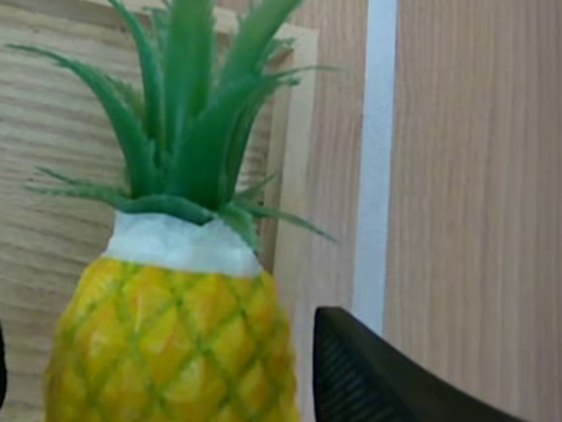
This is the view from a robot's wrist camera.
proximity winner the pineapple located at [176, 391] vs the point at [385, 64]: pineapple located at [176, 391]
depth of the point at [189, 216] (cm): 12
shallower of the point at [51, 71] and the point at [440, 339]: point at [51, 71]
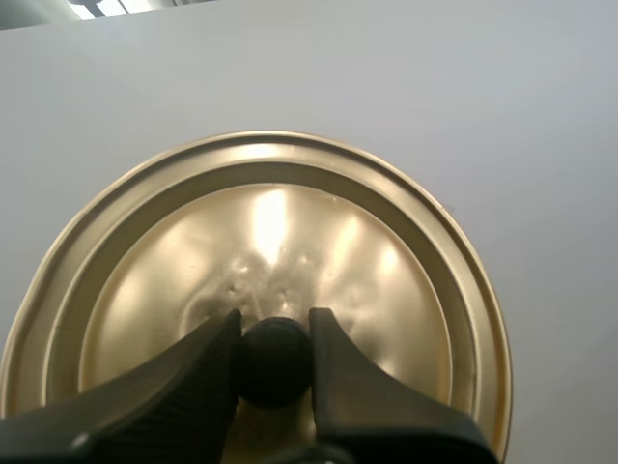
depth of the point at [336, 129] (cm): 39
